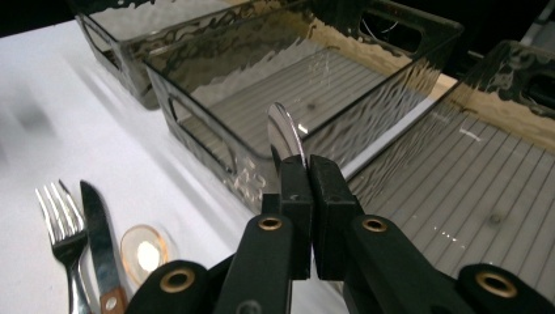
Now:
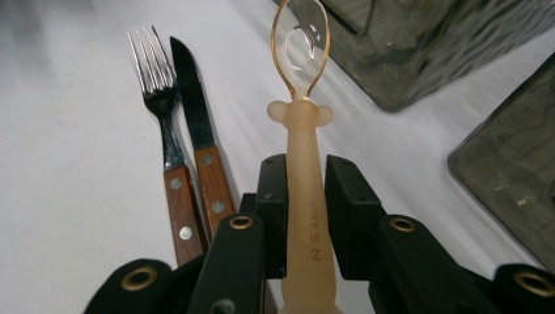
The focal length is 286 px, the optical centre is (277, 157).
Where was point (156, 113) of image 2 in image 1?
[63, 260]
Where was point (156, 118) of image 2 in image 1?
[63, 266]
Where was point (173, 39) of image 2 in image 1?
[83, 183]
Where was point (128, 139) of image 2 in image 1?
[33, 294]
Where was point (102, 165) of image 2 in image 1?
out of view
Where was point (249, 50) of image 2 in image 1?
[153, 184]
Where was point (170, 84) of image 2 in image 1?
[80, 230]
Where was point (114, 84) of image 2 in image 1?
[21, 237]
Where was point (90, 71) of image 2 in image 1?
out of view
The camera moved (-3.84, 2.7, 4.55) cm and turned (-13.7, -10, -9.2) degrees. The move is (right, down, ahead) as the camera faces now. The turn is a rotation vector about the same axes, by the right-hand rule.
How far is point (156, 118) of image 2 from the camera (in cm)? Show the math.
Same point in image 1: (63, 266)
Lens distortion: small
Without the rotation = (63, 266) rotated by (13.7, 10, 9.2) degrees = (132, 160)
Parallax in y = 160 − 118 = 42 px
Pixels from centre = 160 − 157 = 3 px
Depth = (focal length × move down − pixels from centre × move ahead) / parallax = (286 × 2.7 − 3 × 4.55) / 42 = (772.2 − 13.65) / 42 = 758.55 / 42 = 18.1 cm
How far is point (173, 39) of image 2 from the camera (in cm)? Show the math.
Same point in image 1: (83, 183)
Lens distortion: small
Without the rotation = (83, 183) rotated by (13.7, 10, 9.2) degrees = (150, 90)
Parallax in y = 90 − 39 = 51 px
Pixels from centre = 90 − 157 = -67 px
Depth = (focal length × move down − pixels from centre × move ahead) / parallax = (286 × 2.7 − (-67) × 4.55) / 51 = (772.2 − (-304.85)) / 51 = 1077.05 / 51 = 21.1 cm
